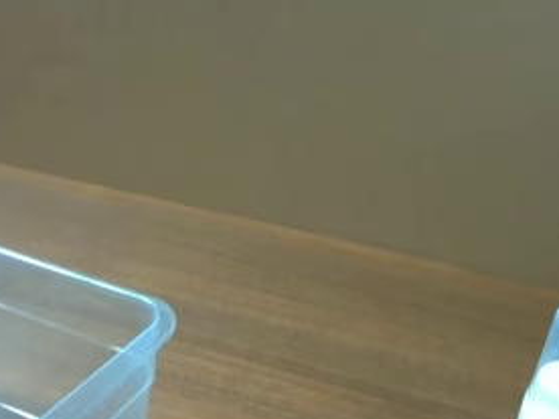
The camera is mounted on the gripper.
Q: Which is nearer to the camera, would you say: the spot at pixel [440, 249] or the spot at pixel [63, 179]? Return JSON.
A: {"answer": "spot at pixel [440, 249]"}
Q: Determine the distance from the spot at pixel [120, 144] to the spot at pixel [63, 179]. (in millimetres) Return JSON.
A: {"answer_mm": 84}
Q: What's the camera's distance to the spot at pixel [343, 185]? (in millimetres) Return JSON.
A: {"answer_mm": 622}
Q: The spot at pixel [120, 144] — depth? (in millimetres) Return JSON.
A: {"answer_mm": 679}
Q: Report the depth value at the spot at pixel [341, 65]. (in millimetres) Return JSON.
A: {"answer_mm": 583}
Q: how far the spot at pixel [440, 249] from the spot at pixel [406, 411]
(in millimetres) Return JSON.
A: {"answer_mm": 238}
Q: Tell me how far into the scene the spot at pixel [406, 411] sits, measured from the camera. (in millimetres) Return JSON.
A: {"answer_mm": 408}
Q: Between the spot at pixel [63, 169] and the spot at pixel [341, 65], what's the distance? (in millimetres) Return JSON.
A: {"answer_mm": 321}
